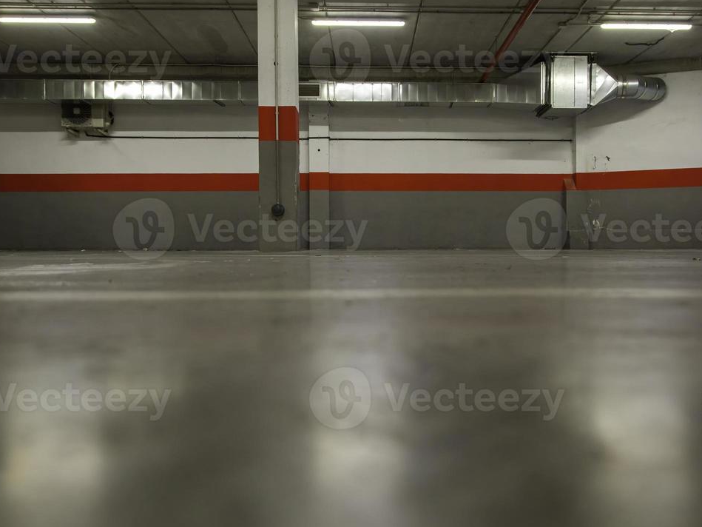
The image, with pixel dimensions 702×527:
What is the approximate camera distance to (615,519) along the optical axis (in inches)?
14.1

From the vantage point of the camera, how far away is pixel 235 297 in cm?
162

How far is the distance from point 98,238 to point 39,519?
11.9m

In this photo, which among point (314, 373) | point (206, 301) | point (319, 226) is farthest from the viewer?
point (319, 226)

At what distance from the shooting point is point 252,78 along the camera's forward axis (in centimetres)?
1039

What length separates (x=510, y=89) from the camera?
9990mm

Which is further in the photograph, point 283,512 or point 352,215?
point 352,215

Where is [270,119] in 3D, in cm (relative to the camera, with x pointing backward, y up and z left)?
(-570, 148, 81)

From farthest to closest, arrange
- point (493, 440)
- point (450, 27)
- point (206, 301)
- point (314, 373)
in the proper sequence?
point (450, 27), point (206, 301), point (314, 373), point (493, 440)

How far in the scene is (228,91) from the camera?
34.0 ft

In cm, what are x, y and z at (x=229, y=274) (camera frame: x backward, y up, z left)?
(-265, -5, 56)

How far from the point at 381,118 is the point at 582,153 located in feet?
13.2

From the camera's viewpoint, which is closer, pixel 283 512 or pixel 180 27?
pixel 283 512

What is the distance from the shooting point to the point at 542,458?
0.45 m

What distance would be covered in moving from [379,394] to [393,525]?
0.92 ft

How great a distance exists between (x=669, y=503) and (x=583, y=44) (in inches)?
400

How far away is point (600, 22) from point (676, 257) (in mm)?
5118

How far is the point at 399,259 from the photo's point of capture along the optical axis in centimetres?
440

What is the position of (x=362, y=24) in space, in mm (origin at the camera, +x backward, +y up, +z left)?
(-8272, 3605, -196)

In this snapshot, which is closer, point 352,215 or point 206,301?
point 206,301

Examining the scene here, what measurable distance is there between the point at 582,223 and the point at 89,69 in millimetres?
9751

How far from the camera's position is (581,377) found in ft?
2.24

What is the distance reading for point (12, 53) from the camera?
10215mm
